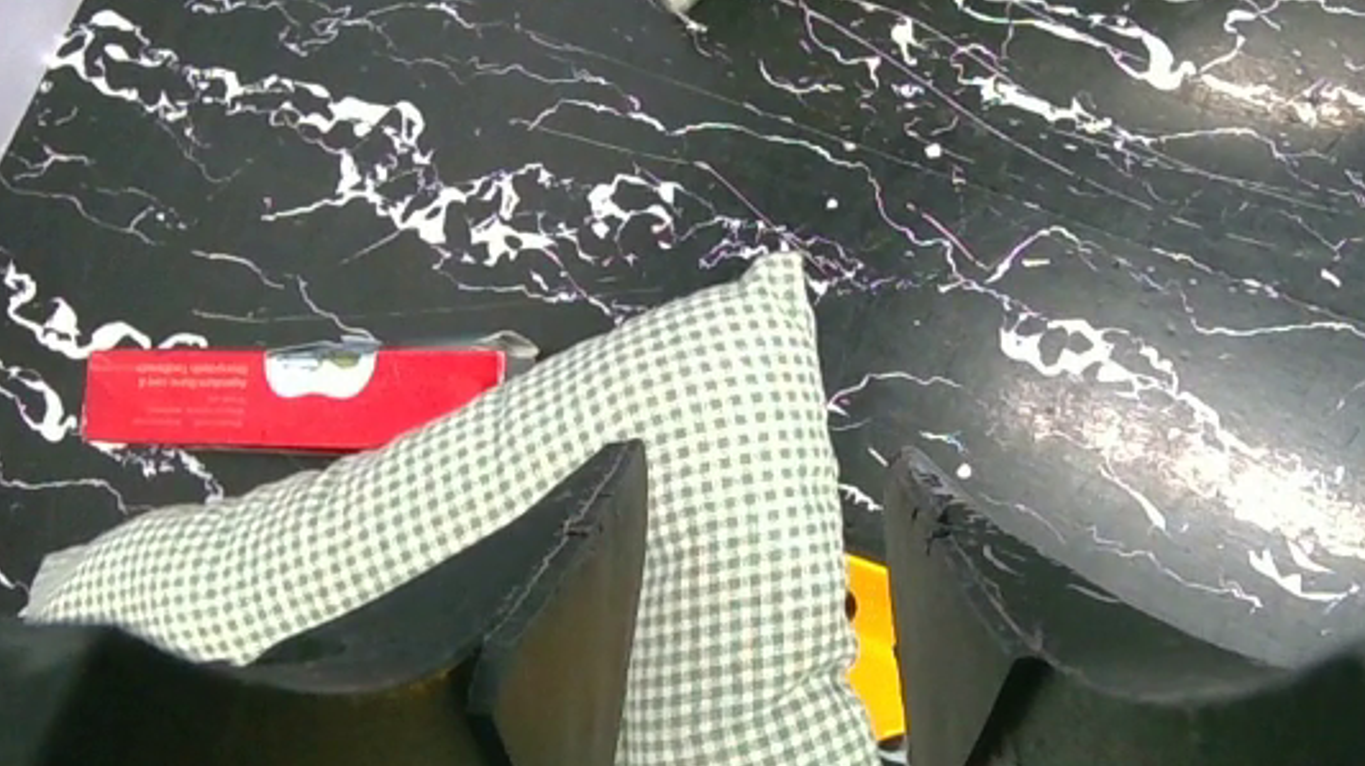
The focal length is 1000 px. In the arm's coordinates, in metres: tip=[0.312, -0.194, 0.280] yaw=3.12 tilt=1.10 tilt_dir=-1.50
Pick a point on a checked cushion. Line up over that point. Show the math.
Checked cushion: pixel (718, 411)
Where the gripper would land: (877, 531)
Offset right in the image ≈ -0.044 m
Offset up in the image ≈ 0.035 m
Image right, in the arm's axes = (cos(yaw), sin(yaw)) = (cos(3.12), sin(3.12)) = (-1.000, 0.022)
Image up, in the arm's axes = (-sin(yaw), cos(yaw)) = (-0.022, -1.000)
Move = offset right · image right + offset up · image up = -0.044 · (-1.000, 0.022) + 0.035 · (-0.022, -1.000) = (0.043, -0.036) m
Target = tip + move = (0.312, -0.194) + (0.043, -0.036) = (0.355, -0.230) m
Length of the move = √(0.043² + (-0.036)²) = 0.056 m
Already lined up (within 0.02 m)? 0.056 ≥ 0.02, so no
